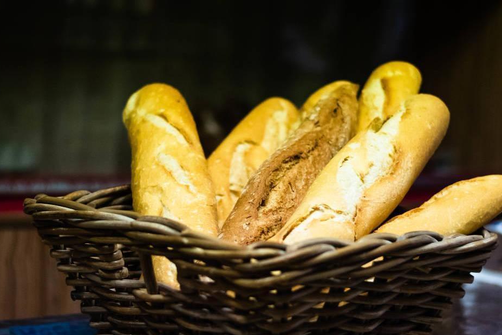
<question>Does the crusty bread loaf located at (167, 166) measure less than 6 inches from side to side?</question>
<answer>yep</answer>
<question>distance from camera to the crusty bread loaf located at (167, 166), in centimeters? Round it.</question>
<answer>79</answer>
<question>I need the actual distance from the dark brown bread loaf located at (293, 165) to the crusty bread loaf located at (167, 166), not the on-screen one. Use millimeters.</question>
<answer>109</answer>
